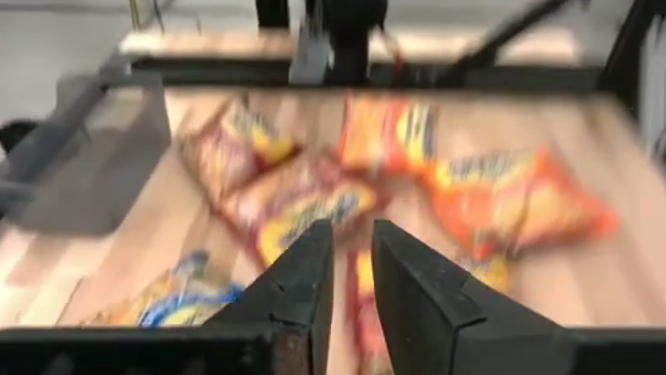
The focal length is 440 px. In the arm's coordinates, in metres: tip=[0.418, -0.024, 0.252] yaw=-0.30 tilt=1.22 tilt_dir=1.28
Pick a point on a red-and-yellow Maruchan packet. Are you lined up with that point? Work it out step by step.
Red-and-yellow Maruchan packet: pixel (387, 123)
Going straight down, the gripper lands: below the image
Gap right in the image ~ 0.069 m
Gap up in the image ~ 0.353 m
Image right, in the arm's axes = (cos(yaw), sin(yaw)) = (cos(-0.30), sin(-0.30)) = (0.955, -0.296)
Image up, in the arm's axes = (-sin(yaw), cos(yaw)) = (0.296, 0.955)
Move = gap right * image right + gap up * image up = 0.069 * (0.955, -0.296) + 0.353 * (0.296, 0.955) = (0.170, 0.317) m
Target = tip + move = (0.418, -0.024) + (0.170, 0.317) = (0.588, 0.293) m
Distance to move = sqrt(0.170**2 + 0.317**2) = 0.360 m
Lined up (within 0.02 m)? 0.360 >= 0.02, so no
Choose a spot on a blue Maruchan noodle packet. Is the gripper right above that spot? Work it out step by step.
Blue Maruchan noodle packet: pixel (189, 292)
Going straight down, the gripper lands: below the image
Gap right in the image ~ -0.119 m
Gap up in the image ~ 0.128 m
Image right, in the arm's axes = (cos(yaw), sin(yaw)) = (cos(-0.30), sin(-0.30)) = (0.955, -0.296)
Image up, in the arm's axes = (-sin(yaw), cos(yaw)) = (0.296, 0.955)
Move = gap right * image right + gap up * image up = -0.119 * (0.955, -0.296) + 0.128 * (0.296, 0.955) = (-0.076, 0.157) m
Target = tip + move = (0.418, -0.024) + (-0.076, 0.157) = (0.342, 0.133) m
Distance to move = sqrt((-0.076)**2 + 0.157**2) = 0.174 m
Lined up (within 0.02 m)? 0.174 >= 0.02, so no
